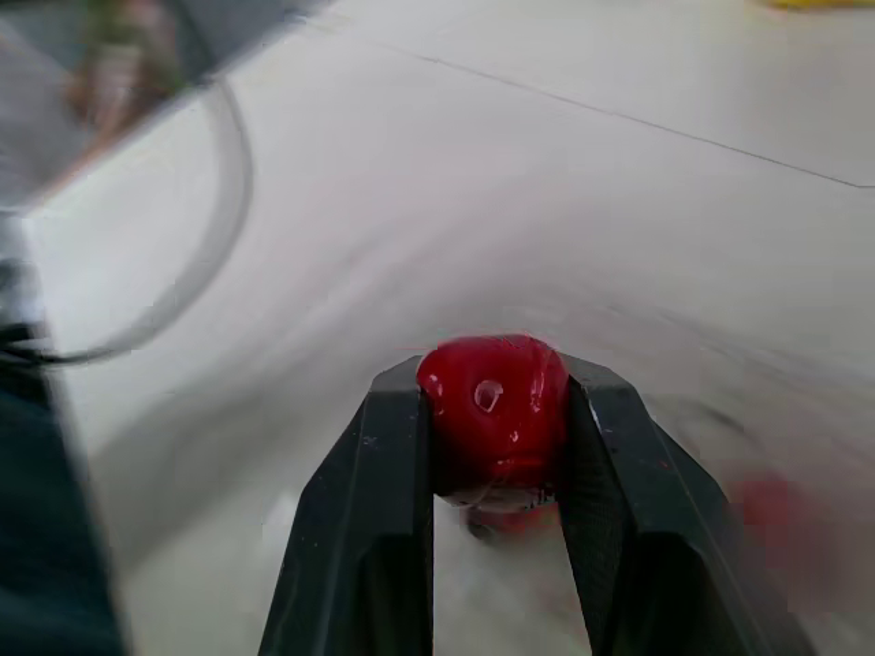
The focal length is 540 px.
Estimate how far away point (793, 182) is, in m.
0.261
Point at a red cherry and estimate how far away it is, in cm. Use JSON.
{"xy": [496, 390], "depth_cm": 7.6}
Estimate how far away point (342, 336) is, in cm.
30.3
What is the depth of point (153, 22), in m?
0.860
